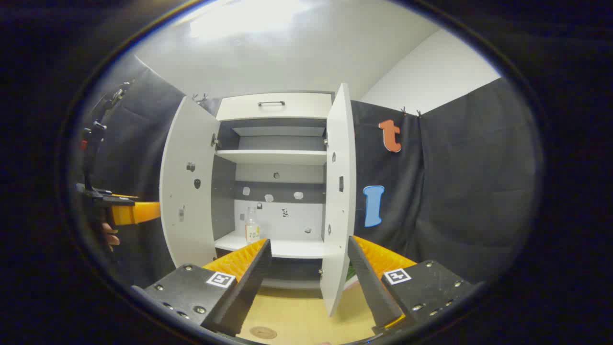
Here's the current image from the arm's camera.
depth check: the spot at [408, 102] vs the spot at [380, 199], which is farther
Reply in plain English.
Comparing the spot at [380, 199] and the spot at [408, 102], the more distant object is the spot at [408, 102].
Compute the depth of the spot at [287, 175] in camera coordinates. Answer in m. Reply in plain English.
The estimated depth of the spot at [287, 175] from the camera is 0.825 m.
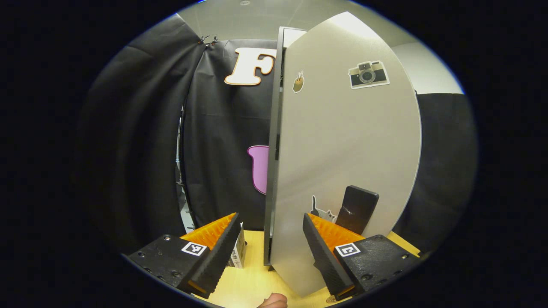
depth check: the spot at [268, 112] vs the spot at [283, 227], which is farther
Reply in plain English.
Comparing the spot at [283, 227] and the spot at [268, 112], the more distant object is the spot at [268, 112].
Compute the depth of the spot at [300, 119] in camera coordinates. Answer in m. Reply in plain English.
The estimated depth of the spot at [300, 119] from the camera is 0.222 m.
